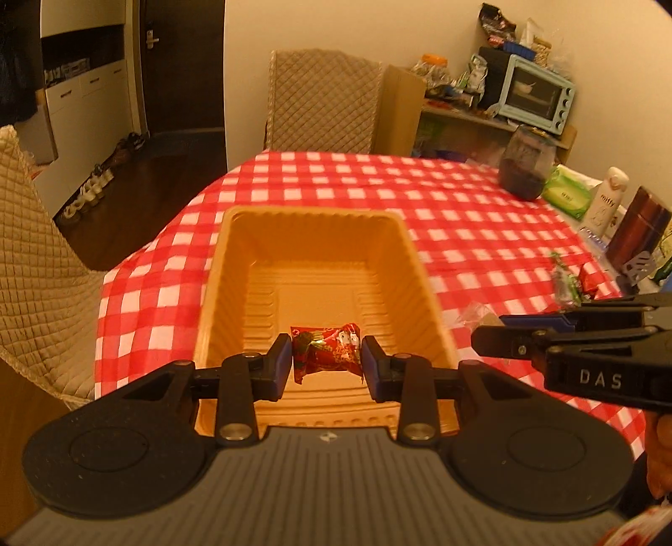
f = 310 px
Q1. From the camera, how far is the surface at (68, 187)?
a. 1.6 m b. 2.2 m
A1. a

Q2. Distance from the surface at (149, 99) to the surface at (428, 327)?
a. 6.6 m b. 13.2 m c. 3.3 m d. 1.7 m
A2. c

Q3. Between the surface at (78, 205) and the surface at (149, 99), which is nearer the lens?
a. the surface at (78, 205) b. the surface at (149, 99)
A3. a

